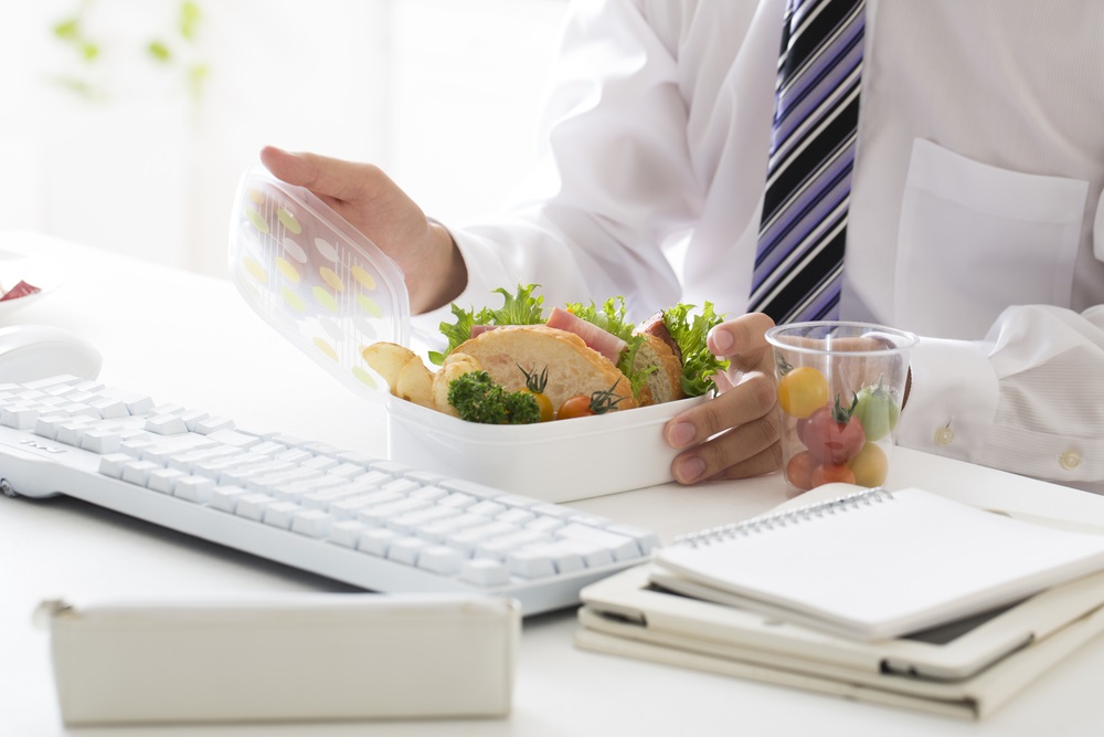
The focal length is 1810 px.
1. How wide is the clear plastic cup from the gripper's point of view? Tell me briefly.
It's about 8.0 cm across.
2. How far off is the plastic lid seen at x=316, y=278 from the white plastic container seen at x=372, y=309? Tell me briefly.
I'd say 3.7 cm.
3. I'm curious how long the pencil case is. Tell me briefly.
Roughly 17.3 cm at its longest.
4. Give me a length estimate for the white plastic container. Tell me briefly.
Roughly 24.6 cm at its longest.
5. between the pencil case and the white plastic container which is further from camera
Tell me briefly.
Probably the white plastic container.
